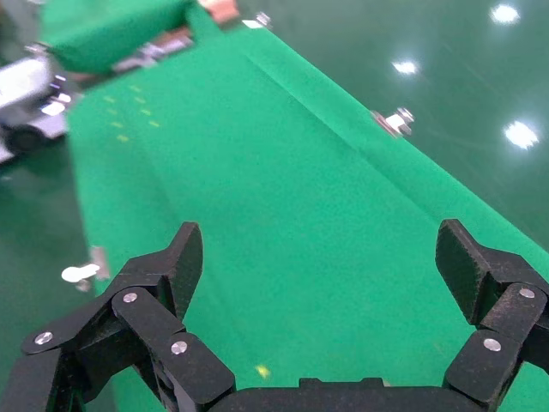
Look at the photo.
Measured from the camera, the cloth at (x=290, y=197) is 62.4 cm away.
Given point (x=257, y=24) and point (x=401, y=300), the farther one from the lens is point (x=257, y=24).
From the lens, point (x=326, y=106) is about 73.6 cm away.
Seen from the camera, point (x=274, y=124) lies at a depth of 75.2 cm.
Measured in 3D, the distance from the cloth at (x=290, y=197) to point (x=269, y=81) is 34.7 cm.
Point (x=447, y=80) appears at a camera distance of 68.1 cm.
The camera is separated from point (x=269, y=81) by 84.5 cm.
